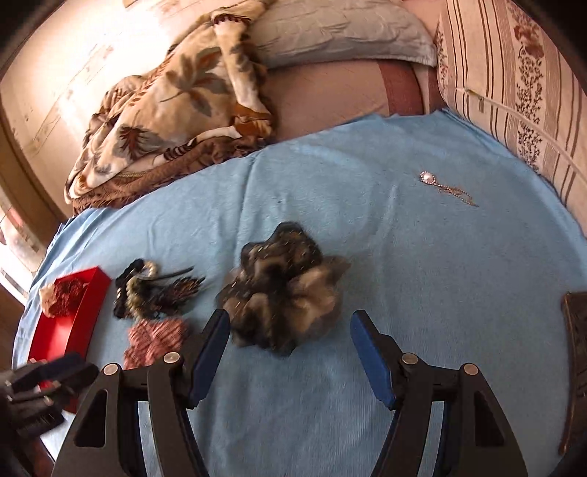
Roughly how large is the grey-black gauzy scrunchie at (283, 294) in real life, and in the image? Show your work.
True size ≈ 9.6 cm
Opposite edges: (239, 345), (318, 245)
Size in pixels = √((318 - 239)² + (345 - 245)²) = 127 px
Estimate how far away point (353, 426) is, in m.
0.107
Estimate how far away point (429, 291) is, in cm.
14.9
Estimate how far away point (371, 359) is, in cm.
8.2
